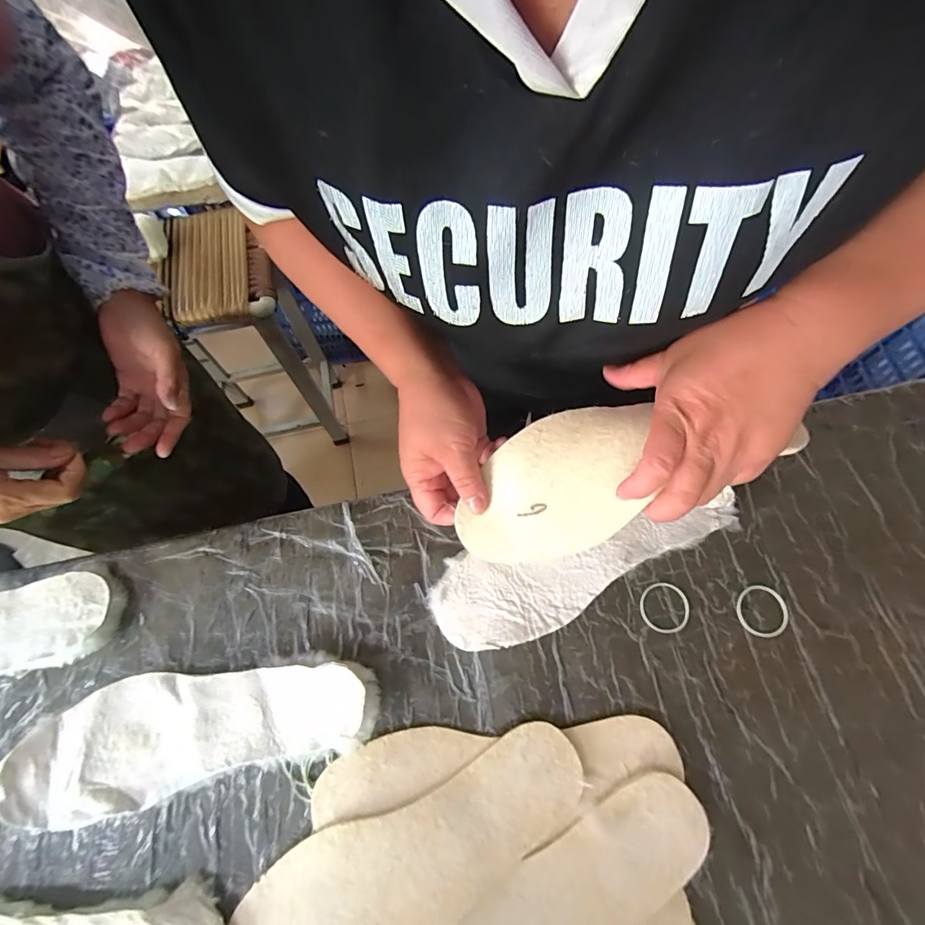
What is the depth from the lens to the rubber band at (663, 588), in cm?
39.5
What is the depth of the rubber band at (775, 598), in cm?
38.9
